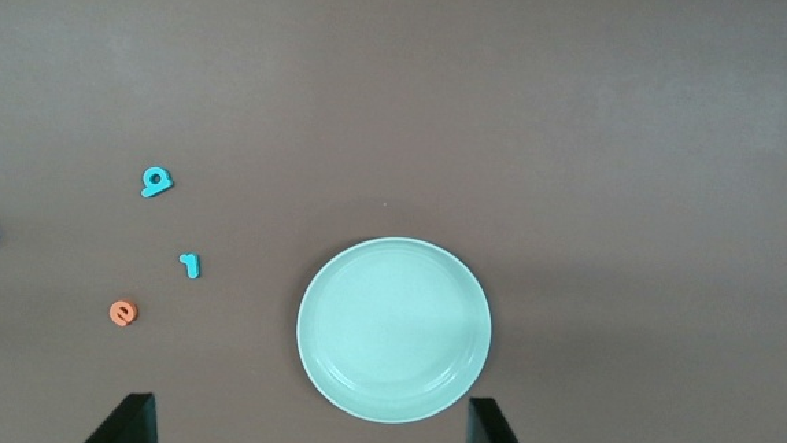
Would you mind estimating how wide the blue plate at (395,316) is? I need it in inches. Format: JSON

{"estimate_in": 7.7}

What is the depth value of the blue plate at (395,316)? I need it in inches. Format: JSON

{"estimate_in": 22.0}

